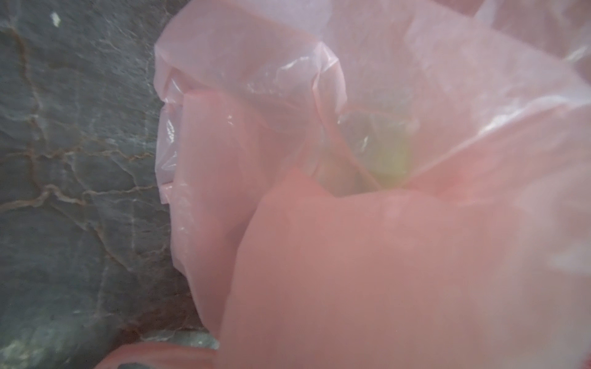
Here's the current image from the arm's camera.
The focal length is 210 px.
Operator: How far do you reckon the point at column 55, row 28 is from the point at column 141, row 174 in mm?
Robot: about 70 millimetres
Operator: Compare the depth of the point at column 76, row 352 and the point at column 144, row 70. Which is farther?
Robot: the point at column 144, row 70
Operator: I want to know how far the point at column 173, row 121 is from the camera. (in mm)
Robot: about 107 millimetres
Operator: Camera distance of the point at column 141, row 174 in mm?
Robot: about 103 millimetres
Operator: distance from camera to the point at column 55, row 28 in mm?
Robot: about 93 millimetres
